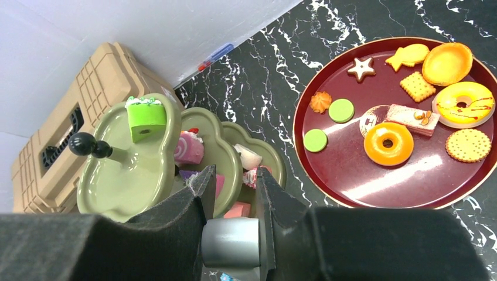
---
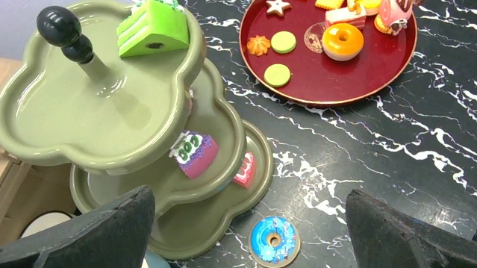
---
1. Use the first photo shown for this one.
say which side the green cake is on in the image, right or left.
Left
